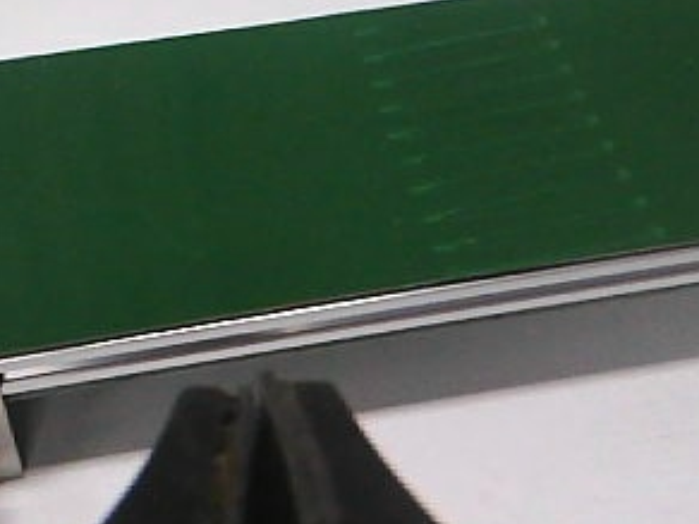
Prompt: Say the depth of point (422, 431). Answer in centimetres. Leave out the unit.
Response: 44.9

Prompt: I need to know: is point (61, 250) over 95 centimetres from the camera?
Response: no

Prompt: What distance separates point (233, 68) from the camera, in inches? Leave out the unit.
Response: 18.5

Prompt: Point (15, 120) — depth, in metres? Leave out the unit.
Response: 0.449

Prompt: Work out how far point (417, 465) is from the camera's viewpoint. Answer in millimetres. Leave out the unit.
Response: 439

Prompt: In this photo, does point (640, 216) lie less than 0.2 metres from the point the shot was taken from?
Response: no

